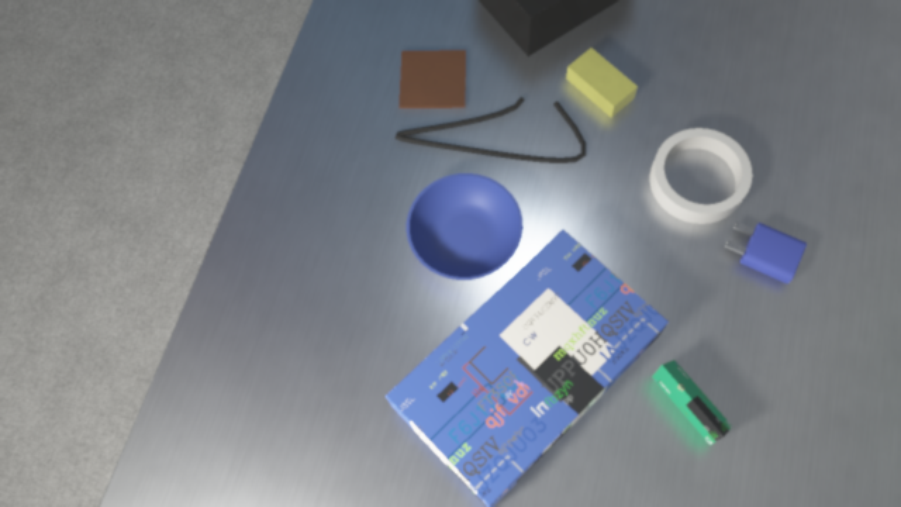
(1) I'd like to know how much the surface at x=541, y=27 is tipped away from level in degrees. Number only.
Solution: 90
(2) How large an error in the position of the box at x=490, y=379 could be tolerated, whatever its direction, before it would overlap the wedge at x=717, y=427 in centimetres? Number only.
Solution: 2.1
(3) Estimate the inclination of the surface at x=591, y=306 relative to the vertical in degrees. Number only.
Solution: 90
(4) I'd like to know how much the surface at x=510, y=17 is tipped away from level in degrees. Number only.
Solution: 90
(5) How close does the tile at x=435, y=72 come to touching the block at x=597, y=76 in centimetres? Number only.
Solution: 10.9
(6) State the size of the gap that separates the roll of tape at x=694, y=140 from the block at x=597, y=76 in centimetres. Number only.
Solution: 6.4
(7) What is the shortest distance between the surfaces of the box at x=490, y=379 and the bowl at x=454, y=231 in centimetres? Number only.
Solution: 1.7
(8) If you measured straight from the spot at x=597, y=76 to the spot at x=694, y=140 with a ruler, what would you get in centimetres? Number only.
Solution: 12.0
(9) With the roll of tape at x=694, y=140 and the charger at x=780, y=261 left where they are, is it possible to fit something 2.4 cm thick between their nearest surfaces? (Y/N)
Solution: N
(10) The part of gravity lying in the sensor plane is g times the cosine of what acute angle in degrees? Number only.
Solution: 68
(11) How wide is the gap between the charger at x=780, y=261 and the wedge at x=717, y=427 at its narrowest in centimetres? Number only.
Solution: 11.7
